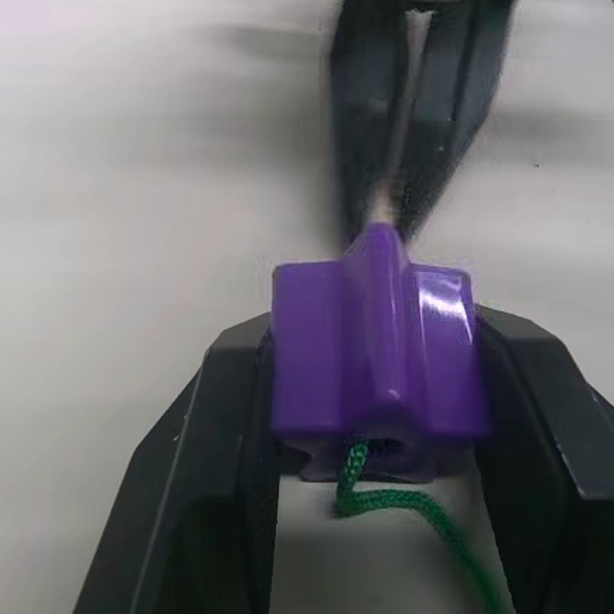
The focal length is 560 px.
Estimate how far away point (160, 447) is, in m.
0.069
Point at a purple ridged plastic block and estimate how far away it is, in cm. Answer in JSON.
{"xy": [372, 327], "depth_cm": 7.5}
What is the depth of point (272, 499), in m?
0.076
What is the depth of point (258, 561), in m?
0.066
